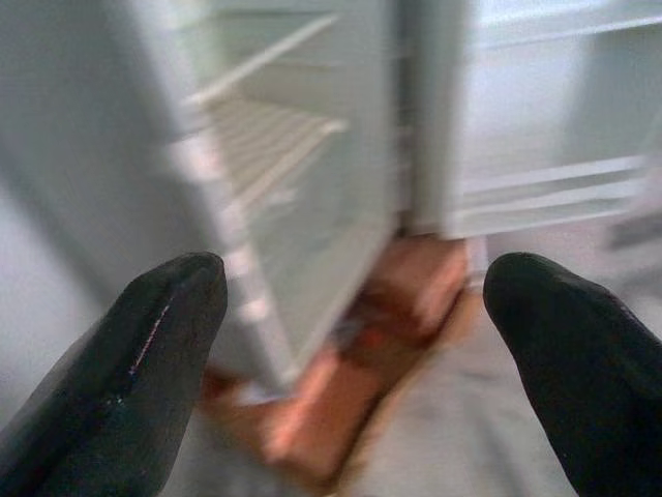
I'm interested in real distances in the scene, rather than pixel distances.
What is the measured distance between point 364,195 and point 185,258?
30.19 inches

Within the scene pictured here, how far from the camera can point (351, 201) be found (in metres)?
0.859

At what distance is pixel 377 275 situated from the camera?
841 millimetres

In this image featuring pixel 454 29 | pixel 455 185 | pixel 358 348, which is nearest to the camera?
pixel 454 29

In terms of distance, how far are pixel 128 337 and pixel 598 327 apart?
0.239 ft

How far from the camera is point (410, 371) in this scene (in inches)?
32.80

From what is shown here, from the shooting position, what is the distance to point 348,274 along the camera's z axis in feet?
2.559

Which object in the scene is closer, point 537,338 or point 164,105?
point 537,338

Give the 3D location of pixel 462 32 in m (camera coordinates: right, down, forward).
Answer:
(0.169, -0.279, 0.544)

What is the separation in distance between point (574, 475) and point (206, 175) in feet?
1.117

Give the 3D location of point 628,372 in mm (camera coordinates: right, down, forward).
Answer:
(43, 18, 61)

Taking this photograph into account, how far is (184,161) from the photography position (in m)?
0.348

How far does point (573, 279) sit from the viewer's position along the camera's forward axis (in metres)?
0.078

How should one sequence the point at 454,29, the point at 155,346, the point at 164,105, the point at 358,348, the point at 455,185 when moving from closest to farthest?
the point at 155,346 < the point at 164,105 < the point at 454,29 < the point at 455,185 < the point at 358,348

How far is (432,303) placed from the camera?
85.8 cm

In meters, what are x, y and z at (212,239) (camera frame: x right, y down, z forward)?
(-0.118, -0.007, 0.412)

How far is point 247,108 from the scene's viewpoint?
2.427 ft

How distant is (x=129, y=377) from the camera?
0.192 ft

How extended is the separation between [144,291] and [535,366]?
7.5 cm

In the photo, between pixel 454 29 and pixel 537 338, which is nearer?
pixel 537 338

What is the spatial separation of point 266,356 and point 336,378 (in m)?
0.304

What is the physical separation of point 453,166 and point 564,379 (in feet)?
2.064
